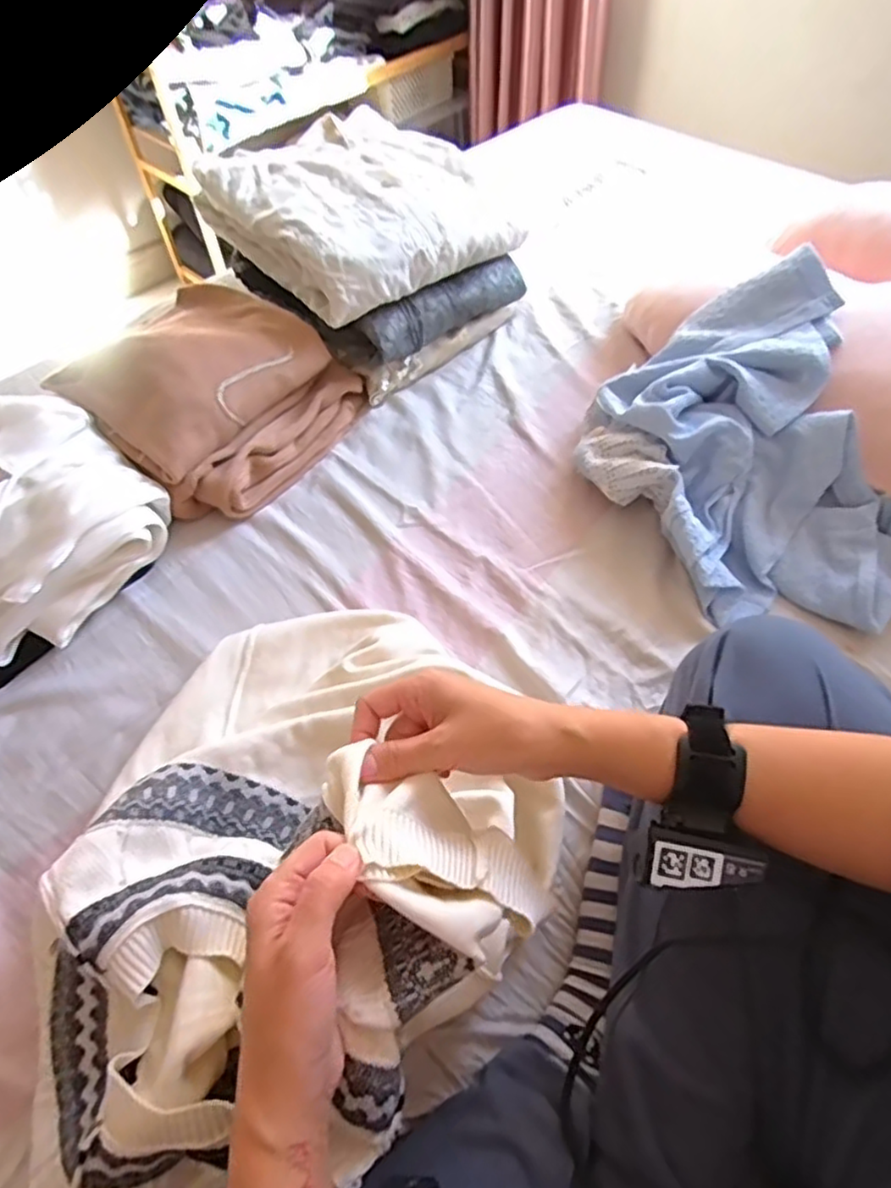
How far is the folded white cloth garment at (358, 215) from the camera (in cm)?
78.9
